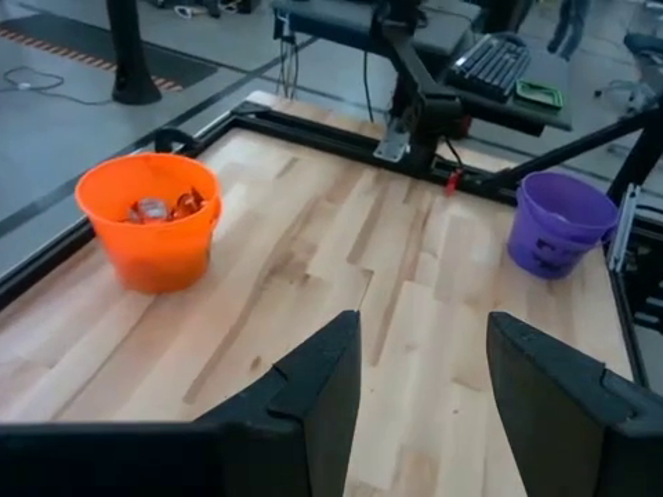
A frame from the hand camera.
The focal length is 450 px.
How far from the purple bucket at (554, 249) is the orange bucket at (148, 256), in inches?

About 20.9 in

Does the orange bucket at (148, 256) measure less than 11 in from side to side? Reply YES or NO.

YES

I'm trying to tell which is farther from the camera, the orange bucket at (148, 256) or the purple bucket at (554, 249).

The purple bucket

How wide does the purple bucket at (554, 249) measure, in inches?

About 5.3 in

